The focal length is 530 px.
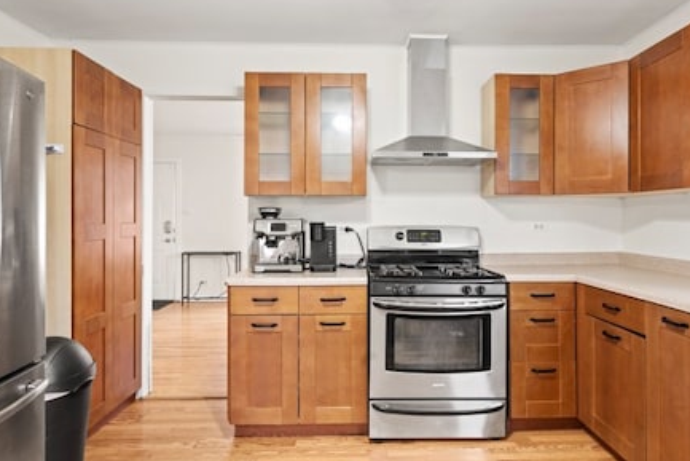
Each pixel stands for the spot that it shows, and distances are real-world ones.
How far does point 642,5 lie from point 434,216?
1.77m

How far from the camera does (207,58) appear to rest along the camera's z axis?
365cm

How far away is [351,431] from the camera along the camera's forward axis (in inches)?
119

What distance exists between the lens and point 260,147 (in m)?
3.34

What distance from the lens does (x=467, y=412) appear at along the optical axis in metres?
2.90

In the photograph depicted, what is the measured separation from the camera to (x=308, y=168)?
3324 mm

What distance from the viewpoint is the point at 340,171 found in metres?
3.36

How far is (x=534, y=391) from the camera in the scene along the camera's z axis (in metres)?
2.97

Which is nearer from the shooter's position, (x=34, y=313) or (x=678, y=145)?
(x=34, y=313)

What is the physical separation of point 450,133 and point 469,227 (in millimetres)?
670

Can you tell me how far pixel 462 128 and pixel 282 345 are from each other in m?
1.90

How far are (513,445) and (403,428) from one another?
599 millimetres

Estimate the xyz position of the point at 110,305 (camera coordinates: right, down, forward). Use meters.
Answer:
(-1.35, 0.43, 3.14)

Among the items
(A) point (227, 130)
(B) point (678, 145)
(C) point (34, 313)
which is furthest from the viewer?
(A) point (227, 130)

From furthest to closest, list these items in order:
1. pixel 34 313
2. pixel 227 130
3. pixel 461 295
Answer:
pixel 227 130, pixel 461 295, pixel 34 313

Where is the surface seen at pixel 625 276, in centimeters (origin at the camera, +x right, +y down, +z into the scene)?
(157, 26, 286)

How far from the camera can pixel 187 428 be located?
314cm

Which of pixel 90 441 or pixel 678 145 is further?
pixel 90 441

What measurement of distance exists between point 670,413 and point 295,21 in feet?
9.25

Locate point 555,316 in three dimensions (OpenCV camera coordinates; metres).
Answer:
(1.20, 0.49, 2.96)

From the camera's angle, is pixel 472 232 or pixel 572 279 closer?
pixel 572 279

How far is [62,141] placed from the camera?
107 inches

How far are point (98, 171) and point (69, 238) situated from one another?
0.45m
